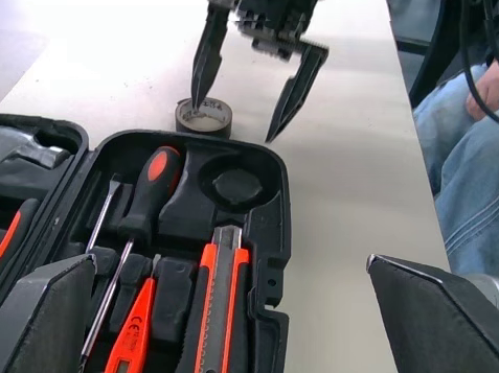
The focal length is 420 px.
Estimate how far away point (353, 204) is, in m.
0.306
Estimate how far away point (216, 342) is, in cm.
21.4
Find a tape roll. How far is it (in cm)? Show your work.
Pixel: (213, 118)
Endpoints: (175, 112), (232, 120)
Apparent size = sqrt((232 - 175)^2 + (120 - 112)^2) = 58 px
Physical size ≈ 5.0 cm
Distance from the camera = focal length * physical size / apparent size = 420 * 5.0 / 58 = 36.2 cm
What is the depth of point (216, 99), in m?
0.367
